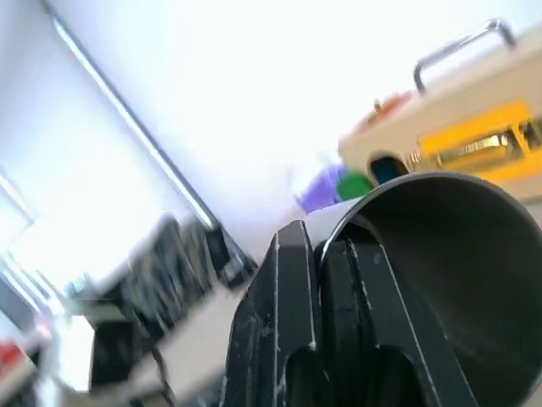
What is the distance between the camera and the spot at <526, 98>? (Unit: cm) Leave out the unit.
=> 29.3
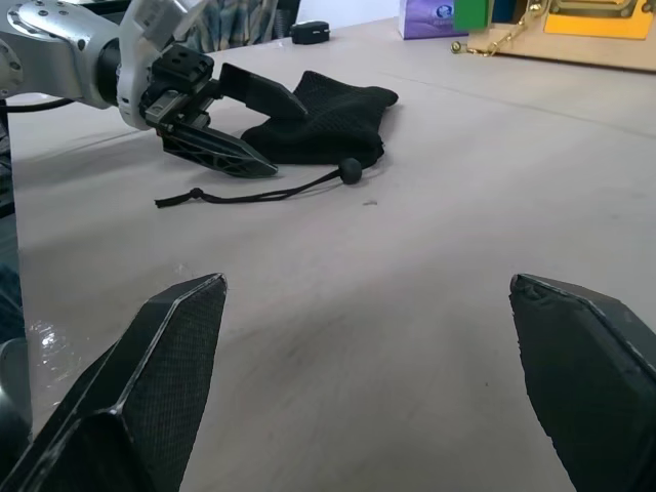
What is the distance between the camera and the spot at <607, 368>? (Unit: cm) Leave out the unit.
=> 6.4
